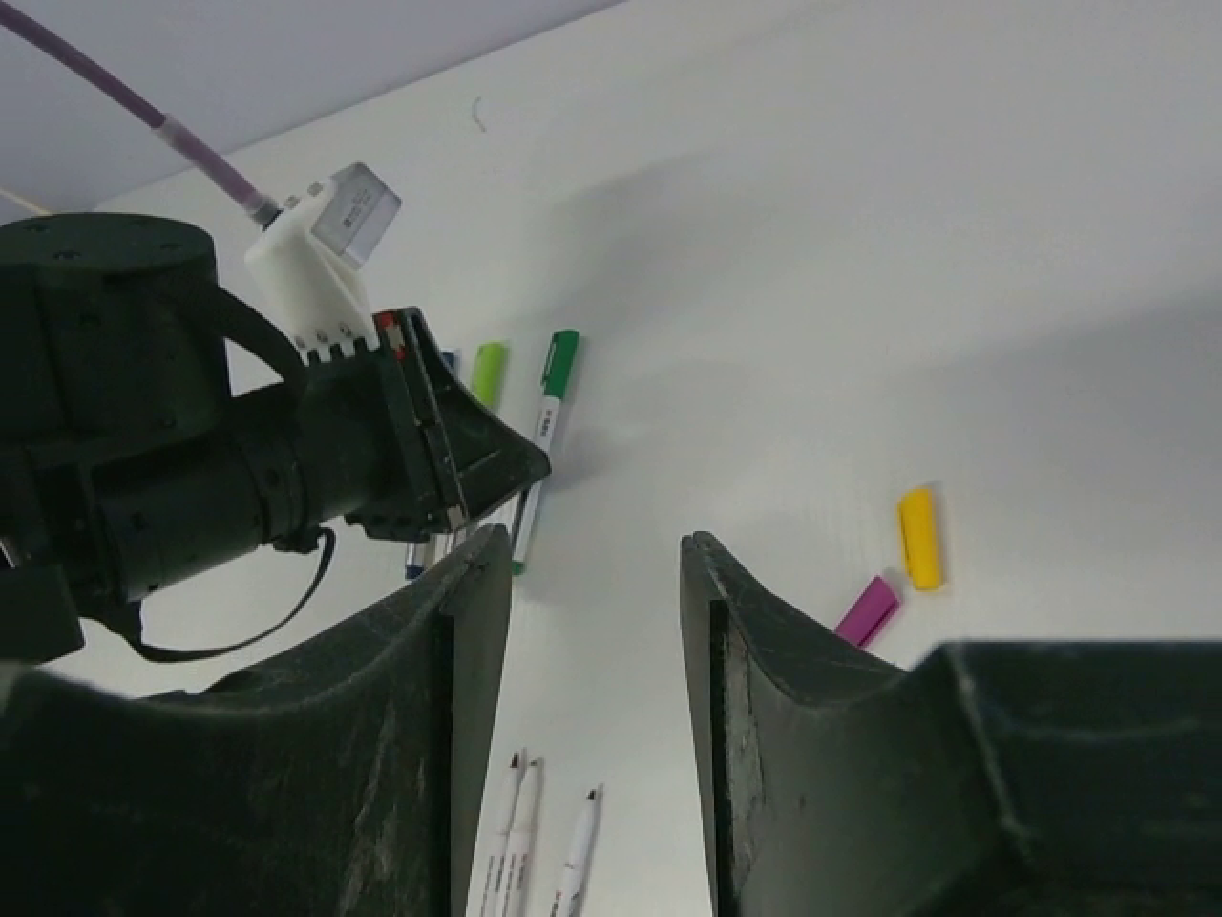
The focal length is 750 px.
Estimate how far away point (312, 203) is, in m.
0.288
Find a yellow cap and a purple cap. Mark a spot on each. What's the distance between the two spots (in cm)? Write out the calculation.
Yellow cap: at (921, 537), depth ≈ 31.1 cm
Purple cap: at (869, 608), depth ≈ 31.2 cm
Offset across the image ≈ 3.6 cm
Depth offset = 31.2 - 31.1 = 0.1 cm
Straight-line distance = sqrt(offset across the image^2 + depth offset^2) = sqrt(3.6^2 + 0.1^2) = 3.6 cm
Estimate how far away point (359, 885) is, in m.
0.072
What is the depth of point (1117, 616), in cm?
28.0
